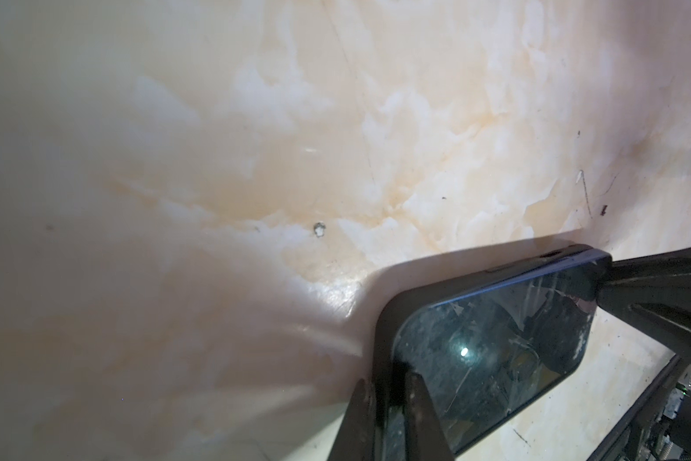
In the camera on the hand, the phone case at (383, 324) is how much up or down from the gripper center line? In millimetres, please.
Up: 20mm.
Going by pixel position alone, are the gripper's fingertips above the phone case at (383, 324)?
No.
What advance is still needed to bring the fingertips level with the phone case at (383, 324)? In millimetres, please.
Approx. 10mm.
